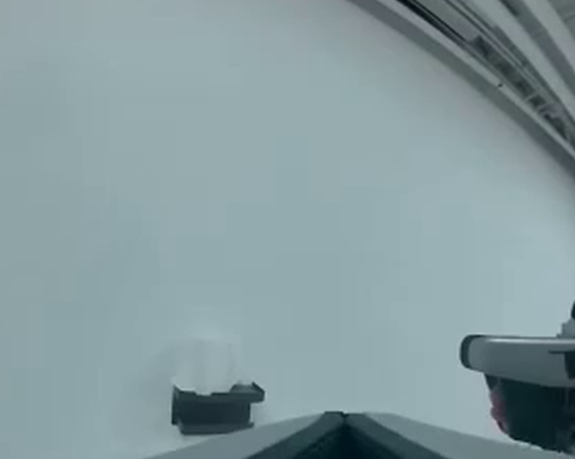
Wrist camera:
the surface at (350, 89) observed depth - 962 mm
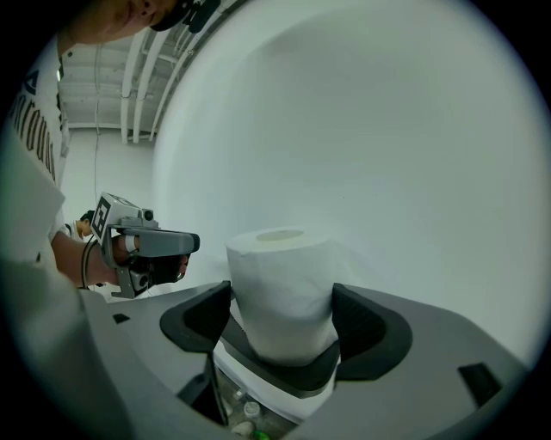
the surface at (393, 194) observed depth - 90 mm
